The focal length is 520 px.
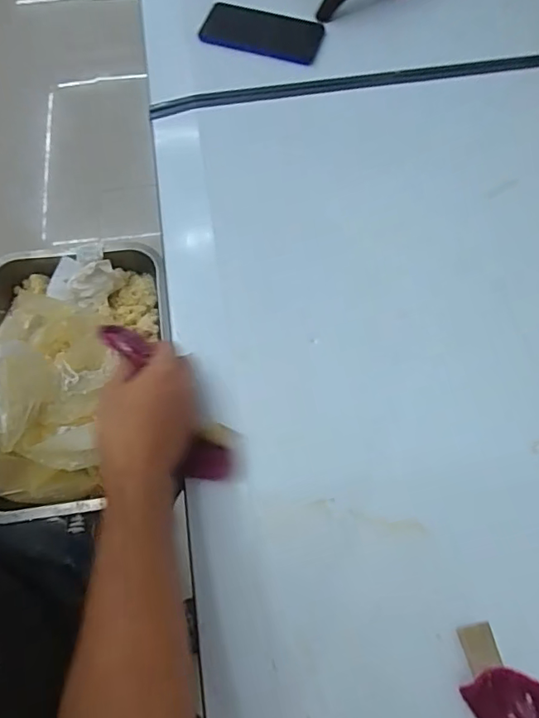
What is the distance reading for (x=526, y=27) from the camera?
0.748 metres

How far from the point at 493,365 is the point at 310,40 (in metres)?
0.534

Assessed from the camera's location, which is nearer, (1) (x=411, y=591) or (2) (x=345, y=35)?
(1) (x=411, y=591)

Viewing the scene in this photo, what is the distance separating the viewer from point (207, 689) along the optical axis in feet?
1.419

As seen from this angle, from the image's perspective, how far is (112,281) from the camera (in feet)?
2.090

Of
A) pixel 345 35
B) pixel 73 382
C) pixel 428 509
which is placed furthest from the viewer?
pixel 345 35

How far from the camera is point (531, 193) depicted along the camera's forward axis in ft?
1.941

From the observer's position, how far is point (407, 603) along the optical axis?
0.449 meters

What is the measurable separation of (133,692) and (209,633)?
162 millimetres

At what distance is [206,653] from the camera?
0.446 meters

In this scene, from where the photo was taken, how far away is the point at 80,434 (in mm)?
507

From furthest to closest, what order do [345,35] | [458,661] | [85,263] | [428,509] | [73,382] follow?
1. [345,35]
2. [85,263]
3. [73,382]
4. [428,509]
5. [458,661]

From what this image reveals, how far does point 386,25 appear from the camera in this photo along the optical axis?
715 millimetres

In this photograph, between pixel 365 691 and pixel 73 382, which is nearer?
pixel 365 691

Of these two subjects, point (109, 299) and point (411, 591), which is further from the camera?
point (109, 299)

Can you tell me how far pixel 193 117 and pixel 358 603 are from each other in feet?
1.927

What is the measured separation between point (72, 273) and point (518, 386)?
1.669 feet

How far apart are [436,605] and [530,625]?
0.073m

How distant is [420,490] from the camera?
1.591 feet

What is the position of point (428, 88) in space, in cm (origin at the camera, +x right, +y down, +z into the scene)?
(20.6, -35.2, 65.6)

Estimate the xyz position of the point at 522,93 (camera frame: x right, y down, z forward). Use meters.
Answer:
(0.322, -0.339, 0.646)

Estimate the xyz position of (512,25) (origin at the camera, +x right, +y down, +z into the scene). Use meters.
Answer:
(0.361, -0.498, 0.750)

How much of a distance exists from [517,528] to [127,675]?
0.337 metres
